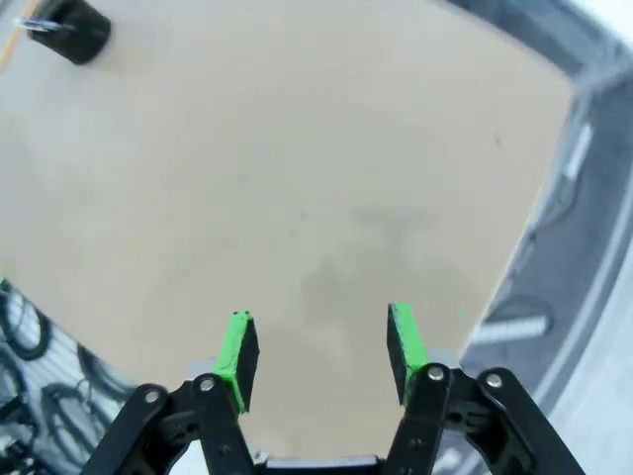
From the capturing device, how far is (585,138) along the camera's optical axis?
117.2cm

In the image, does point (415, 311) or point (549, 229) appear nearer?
point (415, 311)

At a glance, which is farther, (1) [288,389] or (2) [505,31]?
(2) [505,31]

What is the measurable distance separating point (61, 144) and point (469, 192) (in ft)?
1.681

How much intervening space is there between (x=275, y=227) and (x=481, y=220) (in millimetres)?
218

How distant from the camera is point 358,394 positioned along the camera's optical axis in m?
0.374

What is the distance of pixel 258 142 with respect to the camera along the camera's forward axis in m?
0.367

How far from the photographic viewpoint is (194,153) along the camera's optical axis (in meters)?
0.372

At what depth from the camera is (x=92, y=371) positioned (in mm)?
538

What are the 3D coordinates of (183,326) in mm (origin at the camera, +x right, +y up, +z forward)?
(-152, -93, 383)

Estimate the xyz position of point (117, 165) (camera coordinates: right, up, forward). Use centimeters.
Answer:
(-24.1, 9.5, 38.0)

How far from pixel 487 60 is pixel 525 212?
0.180 metres

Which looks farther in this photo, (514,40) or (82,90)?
(514,40)

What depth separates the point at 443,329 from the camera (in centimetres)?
36.3

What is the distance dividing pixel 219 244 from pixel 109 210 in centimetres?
15.2

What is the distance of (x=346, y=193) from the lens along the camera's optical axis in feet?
1.190

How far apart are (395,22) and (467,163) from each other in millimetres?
183

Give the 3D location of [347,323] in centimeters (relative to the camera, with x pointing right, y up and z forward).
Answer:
(3.2, -8.2, 36.9)

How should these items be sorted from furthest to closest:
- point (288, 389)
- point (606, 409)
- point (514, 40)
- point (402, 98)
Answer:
point (514, 40) > point (606, 409) > point (288, 389) > point (402, 98)

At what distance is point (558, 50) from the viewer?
1.166 metres

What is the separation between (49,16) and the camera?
28.9 centimetres

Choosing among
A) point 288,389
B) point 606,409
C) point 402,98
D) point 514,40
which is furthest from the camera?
point 514,40

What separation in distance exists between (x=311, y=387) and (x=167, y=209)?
0.836 feet
